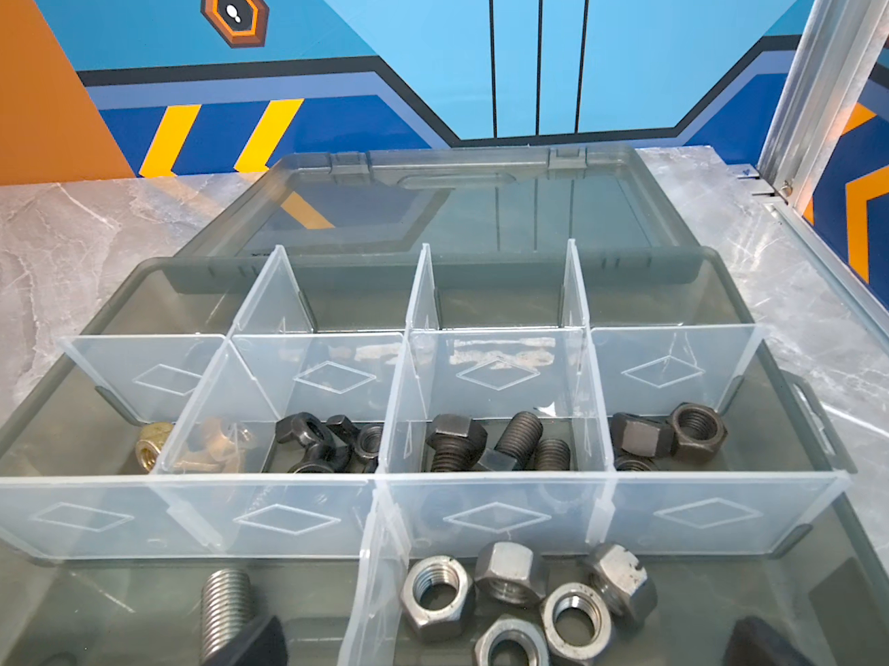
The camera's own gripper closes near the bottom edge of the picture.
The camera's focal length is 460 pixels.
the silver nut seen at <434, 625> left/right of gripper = left
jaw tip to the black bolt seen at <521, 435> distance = 0.11 m
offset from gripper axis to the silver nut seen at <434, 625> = left: 0.02 m; down: 0.05 m
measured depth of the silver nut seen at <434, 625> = 0.16 m
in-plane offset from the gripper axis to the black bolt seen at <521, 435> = right: 0.01 m; down: 0.02 m
